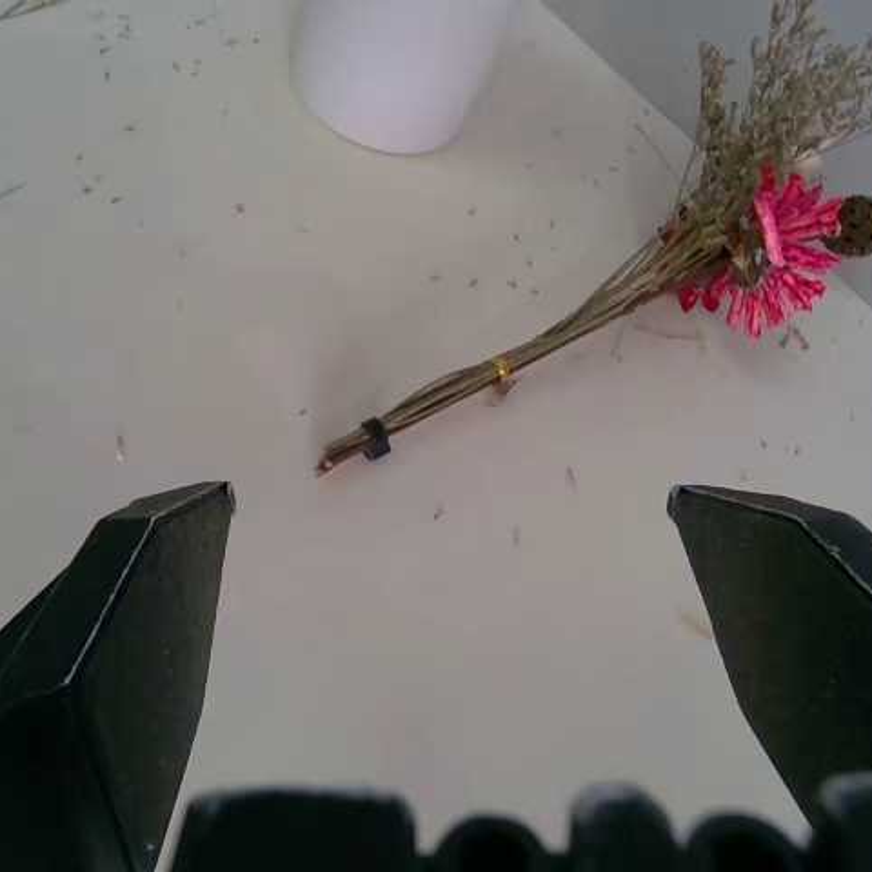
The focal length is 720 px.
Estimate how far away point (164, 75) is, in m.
0.26
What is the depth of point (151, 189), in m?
0.24
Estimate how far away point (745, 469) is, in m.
0.28
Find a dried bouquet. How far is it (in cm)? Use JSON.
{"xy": [734, 246], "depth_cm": 25.7}
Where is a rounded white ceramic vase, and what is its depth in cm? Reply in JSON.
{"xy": [391, 71], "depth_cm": 24.7}
